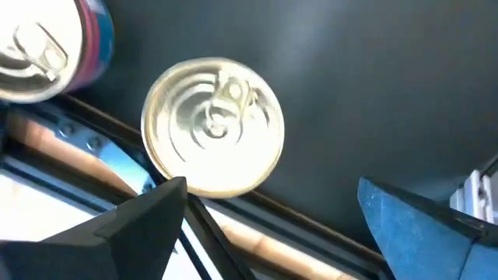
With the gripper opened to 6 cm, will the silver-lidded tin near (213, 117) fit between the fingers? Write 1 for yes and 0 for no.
0
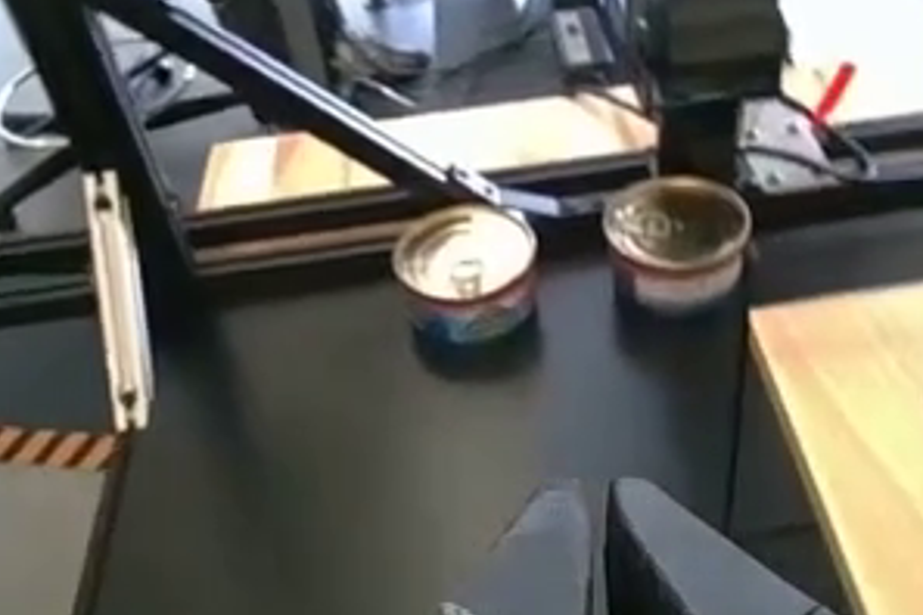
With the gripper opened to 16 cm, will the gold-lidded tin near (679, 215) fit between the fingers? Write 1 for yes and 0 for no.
1
